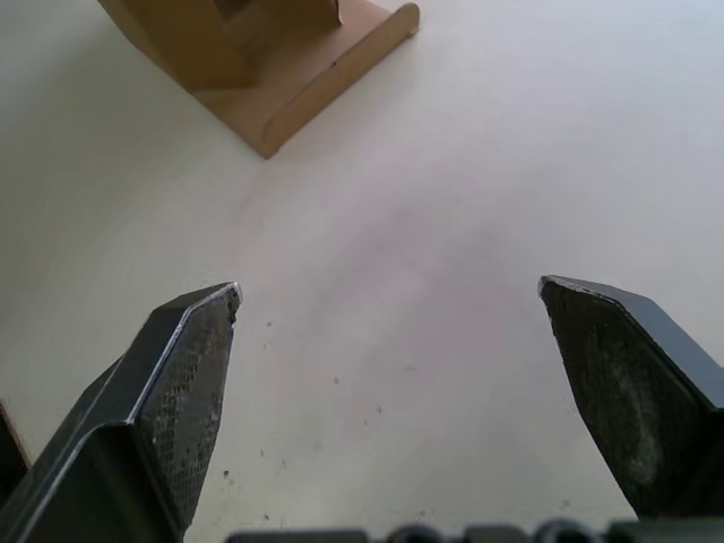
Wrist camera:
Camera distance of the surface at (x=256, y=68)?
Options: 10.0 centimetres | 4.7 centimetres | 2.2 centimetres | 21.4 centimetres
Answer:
21.4 centimetres
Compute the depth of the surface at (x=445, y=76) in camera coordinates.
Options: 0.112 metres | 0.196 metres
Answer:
0.196 metres
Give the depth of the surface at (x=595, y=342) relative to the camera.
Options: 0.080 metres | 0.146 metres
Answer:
0.080 metres
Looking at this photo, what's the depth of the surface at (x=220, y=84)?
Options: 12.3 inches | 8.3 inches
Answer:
8.3 inches
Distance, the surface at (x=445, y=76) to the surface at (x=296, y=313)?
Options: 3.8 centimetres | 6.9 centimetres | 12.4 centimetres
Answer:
12.4 centimetres
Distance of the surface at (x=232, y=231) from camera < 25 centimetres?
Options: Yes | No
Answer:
Yes
